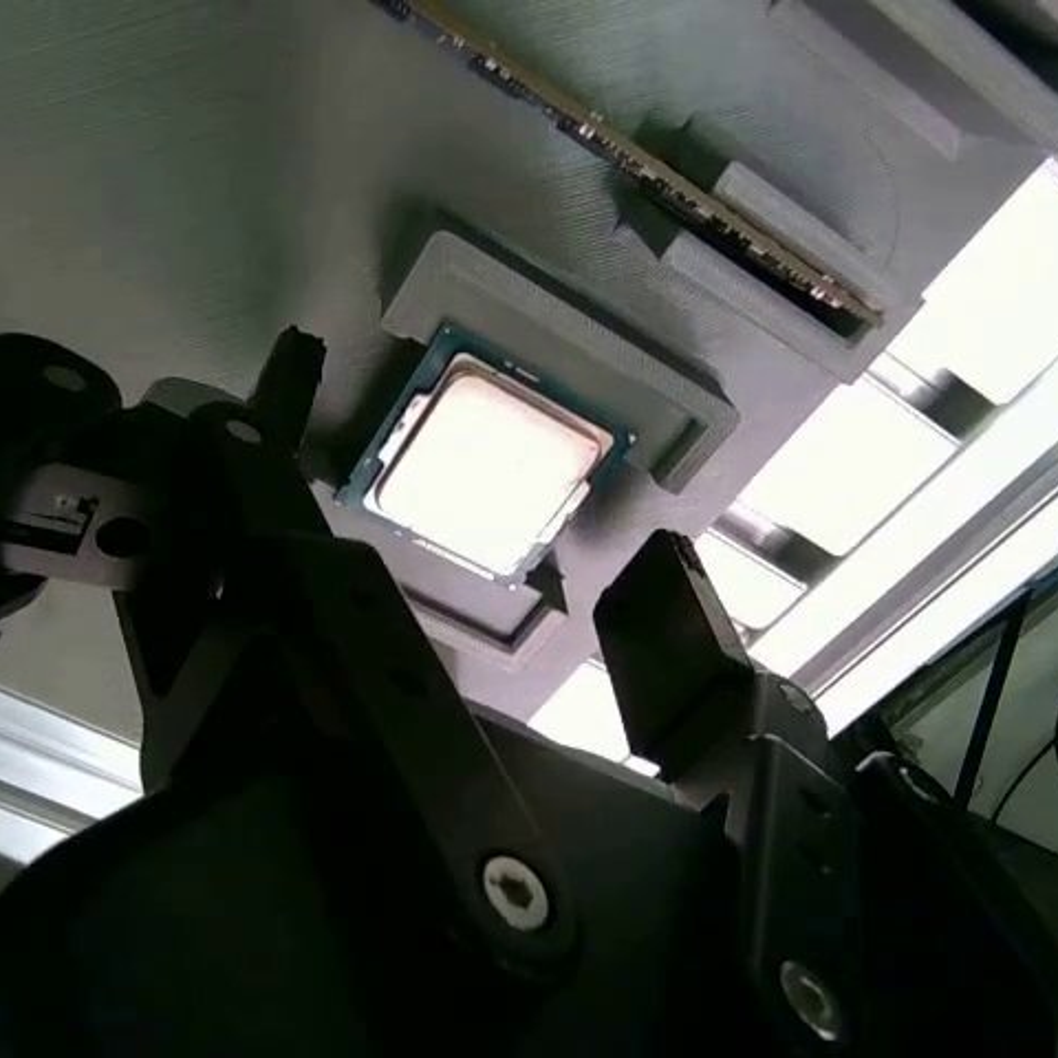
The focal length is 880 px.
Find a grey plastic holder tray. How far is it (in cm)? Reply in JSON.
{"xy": [466, 285], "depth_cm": 13.0}
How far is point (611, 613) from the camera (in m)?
0.151
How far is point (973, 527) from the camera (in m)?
0.172
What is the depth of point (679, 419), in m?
0.142
